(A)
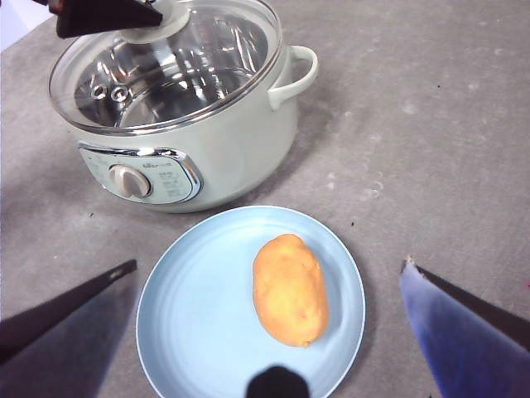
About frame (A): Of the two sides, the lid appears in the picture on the left.
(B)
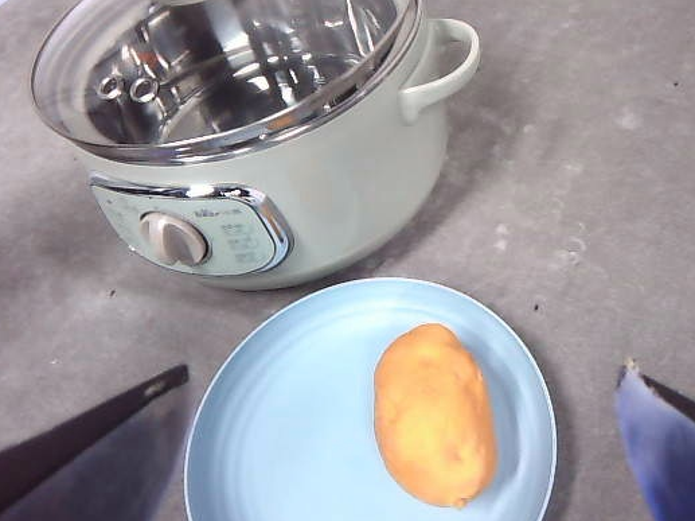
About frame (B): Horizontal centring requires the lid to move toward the right.
